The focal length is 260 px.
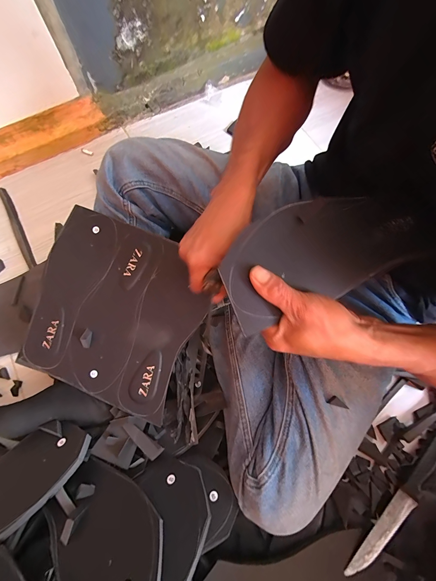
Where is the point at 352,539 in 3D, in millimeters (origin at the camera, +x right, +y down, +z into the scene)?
(190, 352, 363)

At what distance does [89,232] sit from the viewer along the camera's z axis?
0.409m

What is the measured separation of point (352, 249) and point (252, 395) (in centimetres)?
23.1

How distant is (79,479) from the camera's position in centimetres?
34.4

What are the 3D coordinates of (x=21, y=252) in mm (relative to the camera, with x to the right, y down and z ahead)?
(-410, -80, 537)

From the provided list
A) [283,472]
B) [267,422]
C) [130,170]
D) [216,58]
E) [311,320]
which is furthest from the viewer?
[216,58]

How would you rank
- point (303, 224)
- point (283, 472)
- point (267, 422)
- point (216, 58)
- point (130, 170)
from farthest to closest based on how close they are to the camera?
1. point (216, 58)
2. point (130, 170)
3. point (267, 422)
4. point (283, 472)
5. point (303, 224)

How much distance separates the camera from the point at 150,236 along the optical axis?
0.404 metres

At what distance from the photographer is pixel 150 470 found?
355 mm

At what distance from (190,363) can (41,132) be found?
62.7cm

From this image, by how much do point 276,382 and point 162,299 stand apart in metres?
0.205

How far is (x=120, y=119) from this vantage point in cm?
63.1

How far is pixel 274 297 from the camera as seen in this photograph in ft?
0.751

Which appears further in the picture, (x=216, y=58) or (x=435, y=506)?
(x=216, y=58)

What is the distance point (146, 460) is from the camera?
1.195ft

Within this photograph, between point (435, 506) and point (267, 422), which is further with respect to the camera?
point (435, 506)

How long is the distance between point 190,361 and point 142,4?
28.13 inches

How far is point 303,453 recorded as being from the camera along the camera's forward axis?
303 mm

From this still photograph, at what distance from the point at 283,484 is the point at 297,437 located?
5.1cm

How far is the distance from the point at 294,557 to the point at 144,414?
27.6cm

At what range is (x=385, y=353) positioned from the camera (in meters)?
0.222

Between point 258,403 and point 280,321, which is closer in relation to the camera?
point 280,321

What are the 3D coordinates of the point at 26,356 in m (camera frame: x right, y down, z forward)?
(-0.295, 0.102, 0.397)
